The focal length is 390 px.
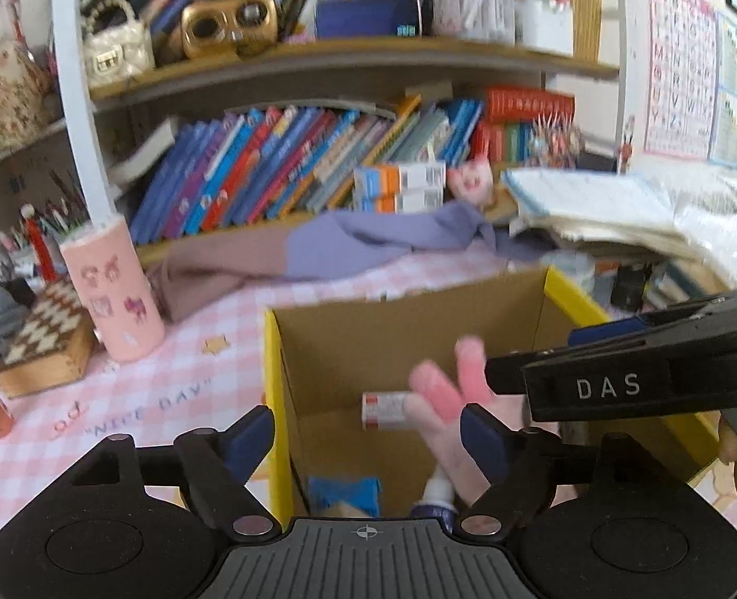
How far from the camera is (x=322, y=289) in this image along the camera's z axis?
0.53m

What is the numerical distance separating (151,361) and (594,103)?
40.68 inches

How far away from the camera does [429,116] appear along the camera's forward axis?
2.077 ft

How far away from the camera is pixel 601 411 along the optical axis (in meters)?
0.10

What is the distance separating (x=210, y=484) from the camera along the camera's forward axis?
0.07m

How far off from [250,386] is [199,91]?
1.984 ft

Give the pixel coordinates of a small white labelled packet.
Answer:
(384, 409)

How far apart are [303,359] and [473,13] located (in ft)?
1.78

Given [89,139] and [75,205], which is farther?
[75,205]

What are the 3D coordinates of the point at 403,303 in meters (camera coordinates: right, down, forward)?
(0.027, 0.003, 0.299)

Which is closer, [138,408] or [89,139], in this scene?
[138,408]

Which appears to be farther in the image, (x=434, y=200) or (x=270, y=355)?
(x=434, y=200)

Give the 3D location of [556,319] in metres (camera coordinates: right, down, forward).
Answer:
(0.163, 0.016, 0.310)

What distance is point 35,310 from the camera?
0.45 meters

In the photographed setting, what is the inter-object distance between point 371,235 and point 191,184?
318 mm

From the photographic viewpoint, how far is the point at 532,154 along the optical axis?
0.65m

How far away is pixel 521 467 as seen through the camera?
0.256ft

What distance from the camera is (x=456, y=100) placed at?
65.3 cm
